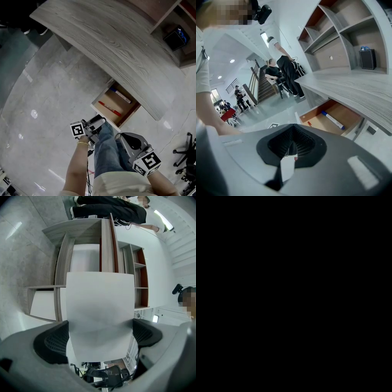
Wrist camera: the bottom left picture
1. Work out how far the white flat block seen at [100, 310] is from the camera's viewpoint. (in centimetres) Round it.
9 centimetres
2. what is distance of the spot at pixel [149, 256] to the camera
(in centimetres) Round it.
73 centimetres
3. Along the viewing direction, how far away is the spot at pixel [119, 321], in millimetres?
87 millimetres
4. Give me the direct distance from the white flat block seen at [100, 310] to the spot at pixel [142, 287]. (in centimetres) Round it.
73 centimetres
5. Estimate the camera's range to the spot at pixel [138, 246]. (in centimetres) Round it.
58 centimetres
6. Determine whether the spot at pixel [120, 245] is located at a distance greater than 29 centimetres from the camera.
Yep
